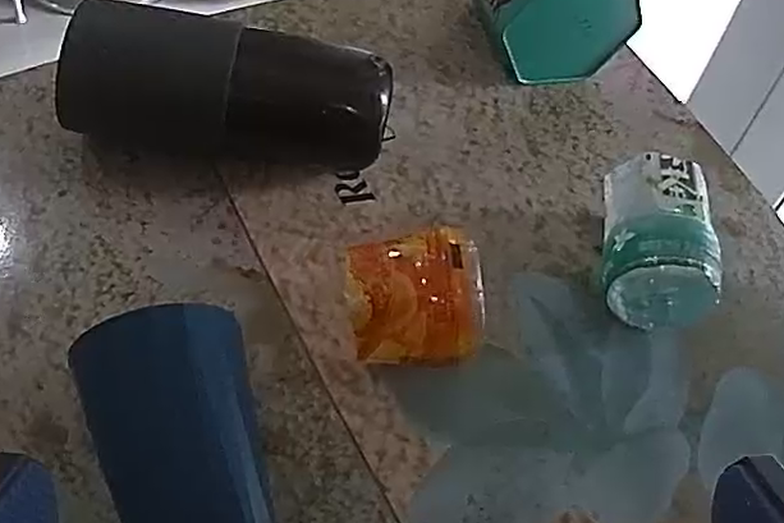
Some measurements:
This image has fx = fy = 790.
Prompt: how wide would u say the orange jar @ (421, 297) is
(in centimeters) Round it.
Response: About 6 centimeters across.

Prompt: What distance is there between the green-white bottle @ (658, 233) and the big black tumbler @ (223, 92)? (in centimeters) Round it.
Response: roughly 23 centimeters

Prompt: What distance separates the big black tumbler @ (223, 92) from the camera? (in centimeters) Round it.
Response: About 39 centimeters from the camera.

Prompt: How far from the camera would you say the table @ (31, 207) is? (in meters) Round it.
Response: The table @ (31, 207) sits about 0.41 meters away.

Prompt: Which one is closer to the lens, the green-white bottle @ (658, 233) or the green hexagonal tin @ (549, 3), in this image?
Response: The green-white bottle is closer to the camera.

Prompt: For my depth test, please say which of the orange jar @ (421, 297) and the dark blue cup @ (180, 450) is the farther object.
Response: The orange jar is deeper.

